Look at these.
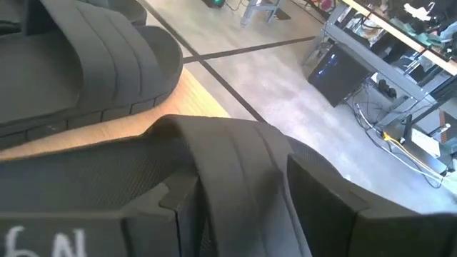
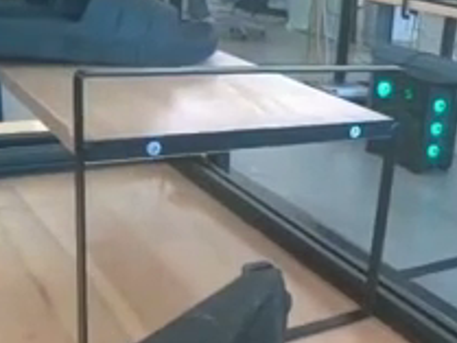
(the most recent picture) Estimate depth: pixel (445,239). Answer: From where the picture was taken, pixel (445,239) is about 2.67 m away.
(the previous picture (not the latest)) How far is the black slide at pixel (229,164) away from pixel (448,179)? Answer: Measured in 3D, the distance from the black slide at pixel (229,164) to pixel (448,179) is 3.17 m.
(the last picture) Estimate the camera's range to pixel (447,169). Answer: Pixel (447,169) appears at a camera distance of 3.39 m.
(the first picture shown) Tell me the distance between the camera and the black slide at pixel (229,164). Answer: The black slide at pixel (229,164) sits 0.10 m from the camera.
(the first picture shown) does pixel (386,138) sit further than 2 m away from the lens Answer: yes
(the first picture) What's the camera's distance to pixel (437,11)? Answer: Seen from the camera, pixel (437,11) lies at a depth of 2.08 m.
